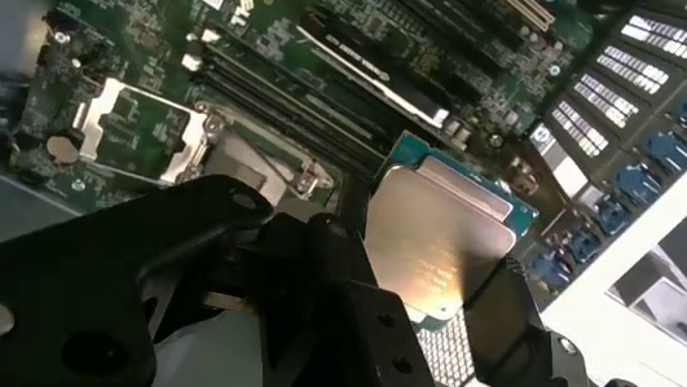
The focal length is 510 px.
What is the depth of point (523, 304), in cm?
13.2
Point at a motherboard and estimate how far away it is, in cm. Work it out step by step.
Pixel: (271, 67)
Opposite edges: (32, 80), (568, 80)
Size in pixels = 568 - 32 = 536 px
Actual size ~ 34.9 cm
Distance from the camera = focal length * actual size / size in pixels = 510 * 34.9 / 536 = 33.2 cm
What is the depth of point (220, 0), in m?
0.307
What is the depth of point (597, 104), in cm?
29.0
